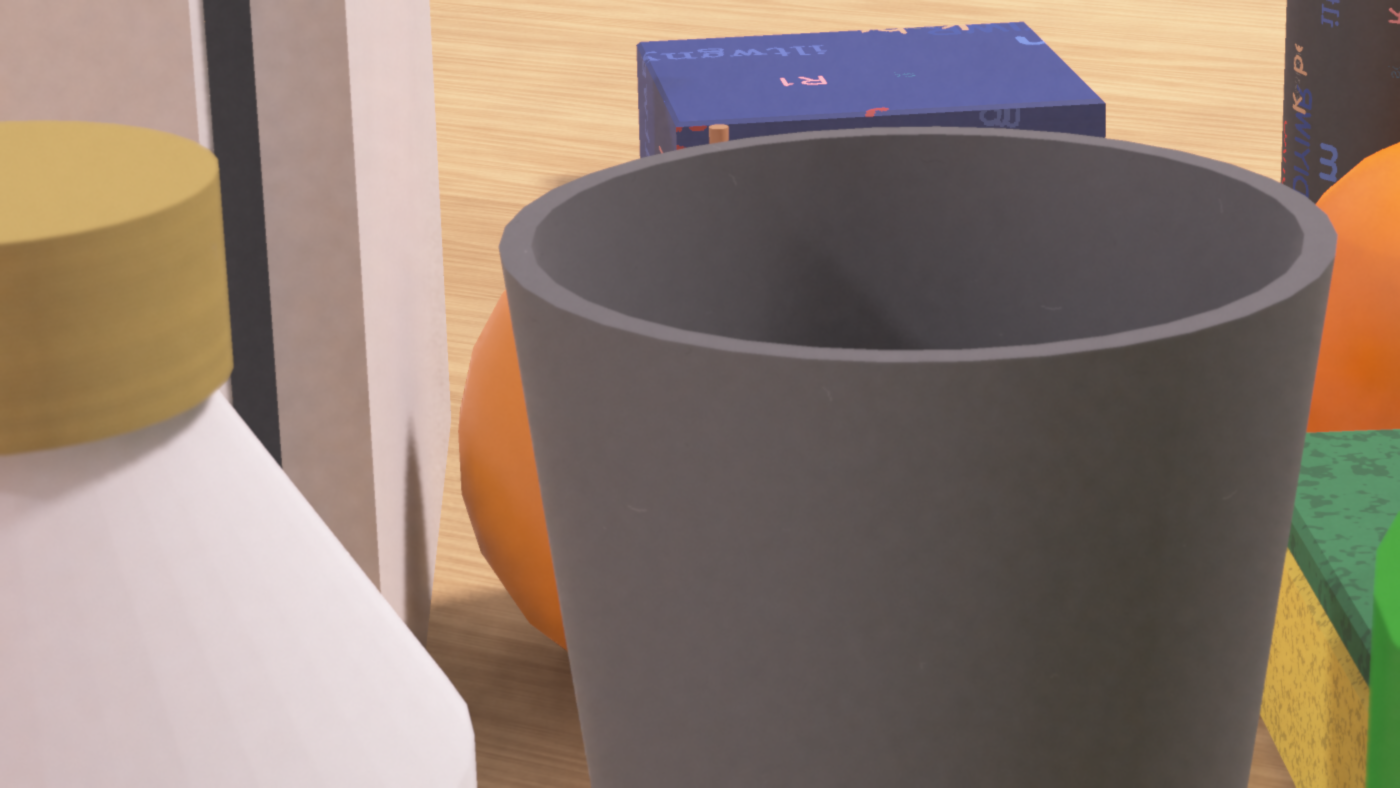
Q: Are the camera and the spot at (1371, 742) less than 300 mm apart?
A: Yes.
Q: Are the camera and the spot at (1334, 494) less than 900 mm apart?
A: Yes.
Q: Are the camera and the spot at (1025, 326) less than 500 mm apart?
A: Yes.
Q: Are the camera and the spot at (481, 301) less than 360 mm apart?
A: No.
Q: Are the camera and the spot at (942, 624) less than 190 mm apart?
A: No.
Q: Are the camera and the spot at (942, 388) less than 100 mm apart?
A: No.
Q: Estimate the distance between the camera and the spot at (590, 524). Use millimetres.
A: 298 mm.
Q: Checking: how far is the spot at (1025, 326) from the spot at (1371, 742) (millimetres)?
A: 136 mm.
